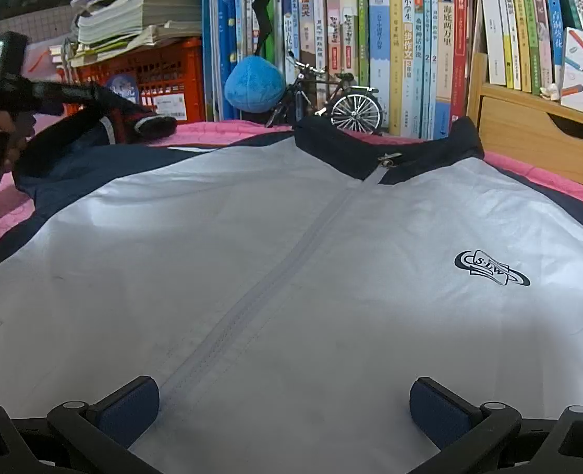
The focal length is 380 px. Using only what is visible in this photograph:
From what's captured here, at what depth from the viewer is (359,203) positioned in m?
0.27

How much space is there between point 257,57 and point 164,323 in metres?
0.39

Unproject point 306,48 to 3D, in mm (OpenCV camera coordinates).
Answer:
(20, -253, 483)

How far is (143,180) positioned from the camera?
1.059 feet

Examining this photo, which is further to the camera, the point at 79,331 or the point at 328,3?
the point at 328,3

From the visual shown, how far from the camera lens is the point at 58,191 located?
31.9cm

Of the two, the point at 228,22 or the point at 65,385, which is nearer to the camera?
the point at 65,385

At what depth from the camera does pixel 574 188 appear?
333 mm

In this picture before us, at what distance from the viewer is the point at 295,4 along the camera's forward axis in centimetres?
45.3

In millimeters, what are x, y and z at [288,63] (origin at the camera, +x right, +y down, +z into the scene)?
(-4, -235, 494)

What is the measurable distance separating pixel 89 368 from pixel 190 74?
47.4 cm

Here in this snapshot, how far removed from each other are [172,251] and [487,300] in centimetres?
17.7

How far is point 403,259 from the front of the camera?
211 millimetres

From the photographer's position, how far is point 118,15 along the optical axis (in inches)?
18.62

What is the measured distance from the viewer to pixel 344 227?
24.3 centimetres

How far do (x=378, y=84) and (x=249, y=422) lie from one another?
0.46 meters

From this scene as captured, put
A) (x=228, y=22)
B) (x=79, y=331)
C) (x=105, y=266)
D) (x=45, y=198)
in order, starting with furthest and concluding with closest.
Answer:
1. (x=228, y=22)
2. (x=45, y=198)
3. (x=105, y=266)
4. (x=79, y=331)
